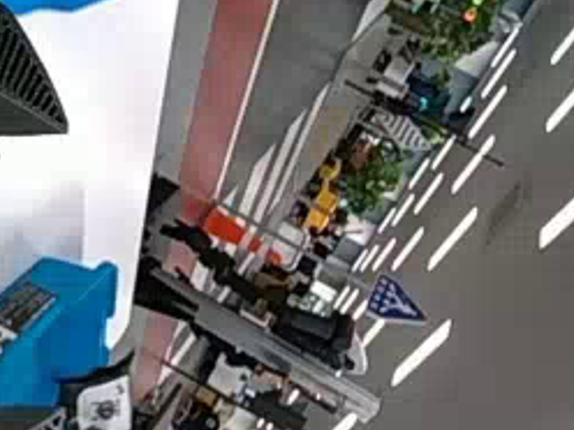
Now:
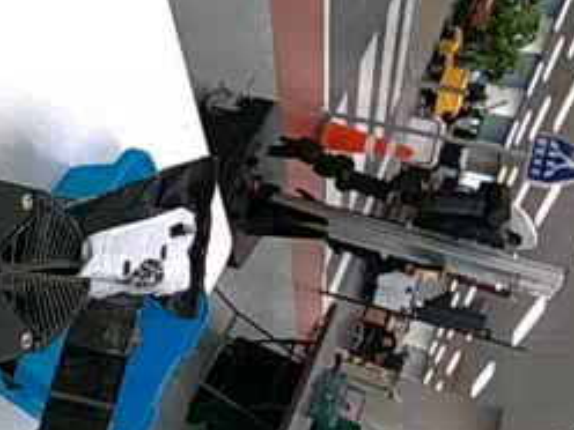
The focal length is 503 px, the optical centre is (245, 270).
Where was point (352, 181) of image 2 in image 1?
[230, 279]
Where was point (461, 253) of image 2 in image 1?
[304, 366]
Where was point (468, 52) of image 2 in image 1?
[342, 182]
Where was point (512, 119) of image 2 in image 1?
[363, 246]
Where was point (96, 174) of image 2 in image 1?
[67, 273]
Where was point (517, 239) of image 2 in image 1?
[351, 364]
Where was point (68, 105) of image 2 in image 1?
[60, 209]
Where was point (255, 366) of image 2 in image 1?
hidden
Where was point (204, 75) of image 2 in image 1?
hidden
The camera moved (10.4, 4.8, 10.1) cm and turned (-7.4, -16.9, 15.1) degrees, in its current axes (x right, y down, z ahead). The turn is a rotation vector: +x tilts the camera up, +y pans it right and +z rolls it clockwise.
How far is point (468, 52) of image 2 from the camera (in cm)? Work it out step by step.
Match in image 1: (342, 182)
Lens distortion: small
With the camera's turn undone = (342, 182) rotated by (7.4, 16.9, -15.1) degrees = (475, 53)
Parallax in x = 475 - 468 = 7 px, too small to triangulate
Depth by eye ≈ 999.3 cm
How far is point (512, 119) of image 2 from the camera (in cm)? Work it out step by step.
Match in image 1: (363, 246)
Lens distortion: small
With the camera's turn undone = (363, 246) rotated by (7.4, 16.9, -15.1) degrees = (517, 117)
Parallax in x = 517 - 512 = 5 px, too small to triangulate
Depth by eye ≈ 1111.0 cm
